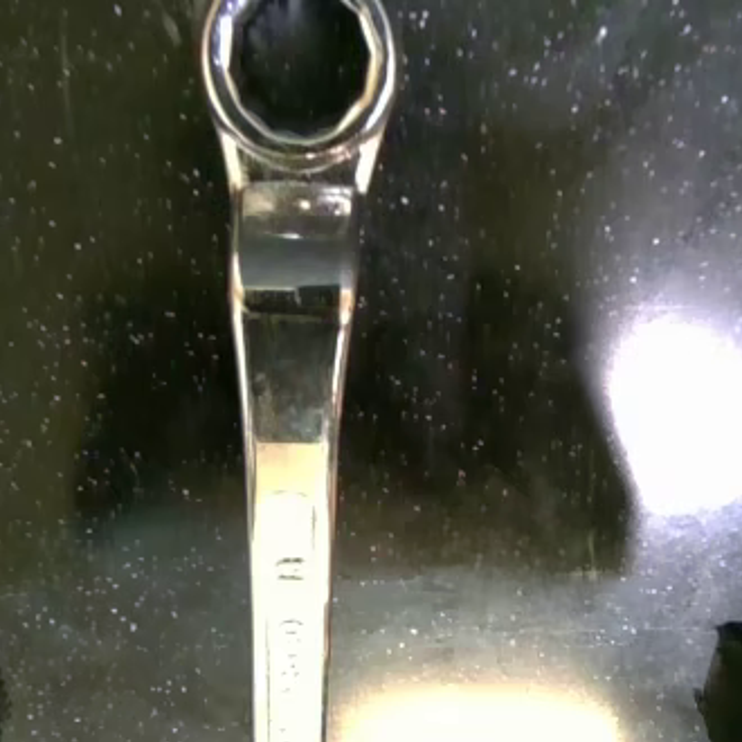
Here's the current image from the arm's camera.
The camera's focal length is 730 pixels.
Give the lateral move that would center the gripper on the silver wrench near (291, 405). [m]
Left by 0.007 m.
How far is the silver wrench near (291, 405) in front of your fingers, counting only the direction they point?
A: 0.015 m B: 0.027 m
A
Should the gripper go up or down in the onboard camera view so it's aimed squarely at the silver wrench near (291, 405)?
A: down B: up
B
